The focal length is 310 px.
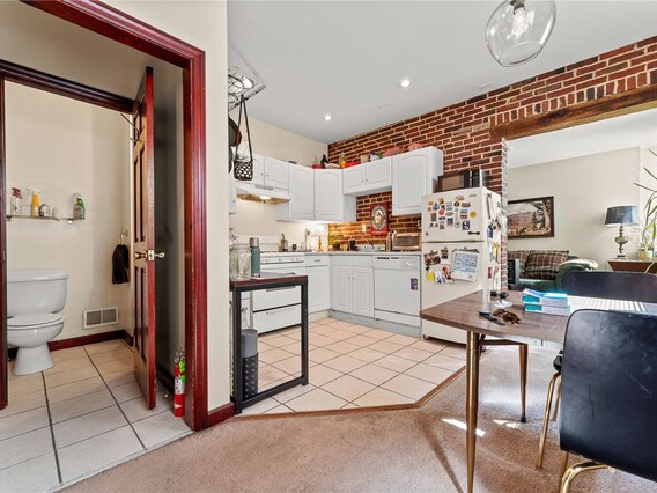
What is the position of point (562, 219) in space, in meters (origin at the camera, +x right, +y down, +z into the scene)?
(4.44, -0.51, 5.67)

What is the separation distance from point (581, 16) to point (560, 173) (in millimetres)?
4372

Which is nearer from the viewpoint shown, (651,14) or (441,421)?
(441,421)

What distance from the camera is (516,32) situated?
136 centimetres

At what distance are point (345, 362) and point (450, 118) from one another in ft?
9.83

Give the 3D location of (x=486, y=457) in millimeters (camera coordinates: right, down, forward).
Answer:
(745, 993, 1424)

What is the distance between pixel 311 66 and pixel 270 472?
9.98 ft

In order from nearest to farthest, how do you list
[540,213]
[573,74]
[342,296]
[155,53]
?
[155,53] → [573,74] → [342,296] → [540,213]

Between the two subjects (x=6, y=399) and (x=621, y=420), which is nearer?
(x=621, y=420)

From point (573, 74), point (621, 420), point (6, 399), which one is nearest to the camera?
point (621, 420)

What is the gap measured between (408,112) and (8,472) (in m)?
4.34

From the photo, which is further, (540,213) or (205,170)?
(540,213)

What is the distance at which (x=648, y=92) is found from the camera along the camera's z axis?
96.2 inches

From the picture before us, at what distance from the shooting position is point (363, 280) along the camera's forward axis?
12.5ft

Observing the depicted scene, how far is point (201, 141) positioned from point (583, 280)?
2210mm

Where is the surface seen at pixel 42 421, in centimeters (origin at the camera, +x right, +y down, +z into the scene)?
(-160, 99, 180)

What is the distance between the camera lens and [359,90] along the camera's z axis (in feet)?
10.8

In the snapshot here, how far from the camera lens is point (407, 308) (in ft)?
11.1

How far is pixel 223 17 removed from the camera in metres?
1.84

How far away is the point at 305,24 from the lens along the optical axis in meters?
2.33

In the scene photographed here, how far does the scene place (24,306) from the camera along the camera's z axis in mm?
2543

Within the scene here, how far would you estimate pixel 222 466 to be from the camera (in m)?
1.41

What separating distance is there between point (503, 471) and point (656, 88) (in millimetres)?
3137
